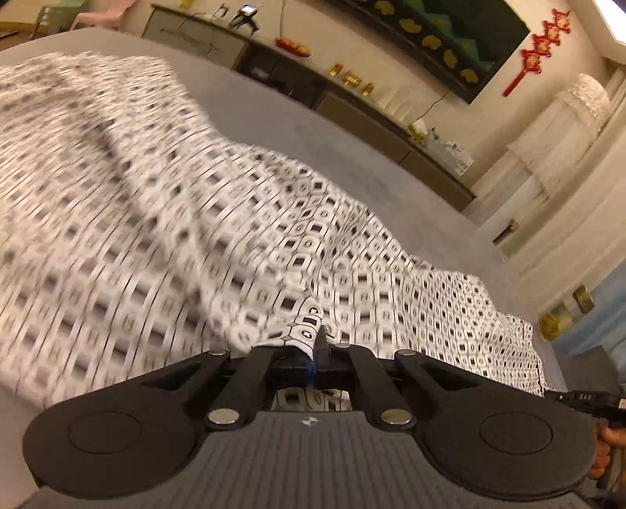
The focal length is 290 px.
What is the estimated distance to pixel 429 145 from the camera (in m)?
1.733

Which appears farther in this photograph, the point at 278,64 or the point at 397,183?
the point at 278,64

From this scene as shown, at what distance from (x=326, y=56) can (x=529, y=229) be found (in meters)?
1.802

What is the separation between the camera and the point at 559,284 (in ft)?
4.614

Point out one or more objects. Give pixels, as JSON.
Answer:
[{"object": "patterned garment", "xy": [243, 235]}]

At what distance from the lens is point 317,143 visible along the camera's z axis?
44.8cm

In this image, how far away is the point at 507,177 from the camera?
159.1cm

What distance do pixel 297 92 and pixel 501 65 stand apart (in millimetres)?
1364

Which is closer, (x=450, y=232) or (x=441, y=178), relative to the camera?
(x=450, y=232)

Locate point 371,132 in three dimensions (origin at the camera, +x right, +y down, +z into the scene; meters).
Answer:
(0.340, -0.735, 1.473)

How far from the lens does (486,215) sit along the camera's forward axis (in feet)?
5.715

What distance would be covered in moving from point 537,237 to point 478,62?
1.237m

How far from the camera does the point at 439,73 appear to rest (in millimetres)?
1418

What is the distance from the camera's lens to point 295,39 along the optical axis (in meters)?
1.394

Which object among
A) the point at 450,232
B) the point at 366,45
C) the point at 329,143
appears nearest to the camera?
the point at 329,143

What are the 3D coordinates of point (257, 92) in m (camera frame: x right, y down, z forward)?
(-0.096, -0.323, 0.474)

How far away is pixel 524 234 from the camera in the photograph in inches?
67.37

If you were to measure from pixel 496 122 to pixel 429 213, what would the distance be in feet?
5.990
